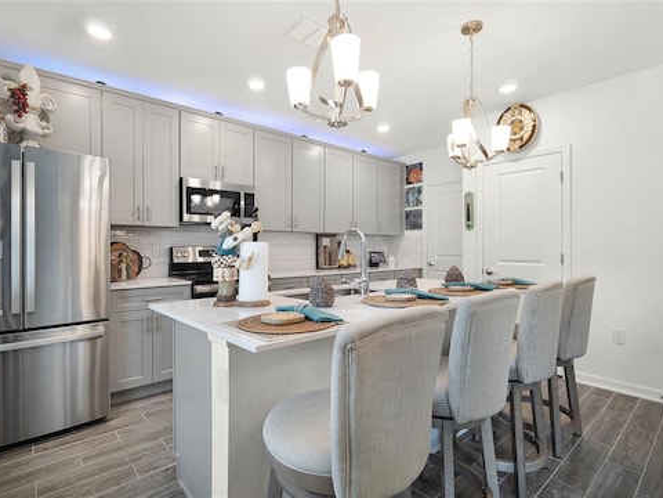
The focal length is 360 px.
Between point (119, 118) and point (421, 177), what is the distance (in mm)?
3942

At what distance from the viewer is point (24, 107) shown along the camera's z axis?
2328mm

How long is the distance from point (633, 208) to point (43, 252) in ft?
14.6

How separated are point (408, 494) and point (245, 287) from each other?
1.04 metres

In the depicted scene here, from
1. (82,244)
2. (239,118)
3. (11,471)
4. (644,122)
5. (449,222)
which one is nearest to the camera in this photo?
(11,471)

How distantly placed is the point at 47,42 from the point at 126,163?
0.93 meters

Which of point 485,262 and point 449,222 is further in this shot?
point 449,222

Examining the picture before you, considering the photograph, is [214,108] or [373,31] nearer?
[373,31]

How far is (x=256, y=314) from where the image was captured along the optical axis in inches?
58.7

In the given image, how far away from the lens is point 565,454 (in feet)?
7.10

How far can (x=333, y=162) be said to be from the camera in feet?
15.0

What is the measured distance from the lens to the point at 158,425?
2445 millimetres

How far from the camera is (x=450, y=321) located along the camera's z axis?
2244mm

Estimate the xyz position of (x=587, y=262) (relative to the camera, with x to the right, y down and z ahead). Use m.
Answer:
(2.31, 0.12, 3.35)

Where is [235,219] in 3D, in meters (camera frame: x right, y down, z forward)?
(-0.98, -0.30, 3.59)

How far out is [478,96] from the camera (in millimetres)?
3456

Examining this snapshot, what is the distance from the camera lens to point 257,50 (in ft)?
8.43

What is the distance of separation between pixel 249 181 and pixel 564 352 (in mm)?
3037

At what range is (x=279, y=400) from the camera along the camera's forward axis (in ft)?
4.94

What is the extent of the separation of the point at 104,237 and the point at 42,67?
1510mm

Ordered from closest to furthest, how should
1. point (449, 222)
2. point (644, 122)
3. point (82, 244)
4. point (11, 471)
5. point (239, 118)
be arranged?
point (11, 471) < point (82, 244) < point (644, 122) < point (239, 118) < point (449, 222)

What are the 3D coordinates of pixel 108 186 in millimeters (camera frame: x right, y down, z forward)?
(-1576, -444, 2453)
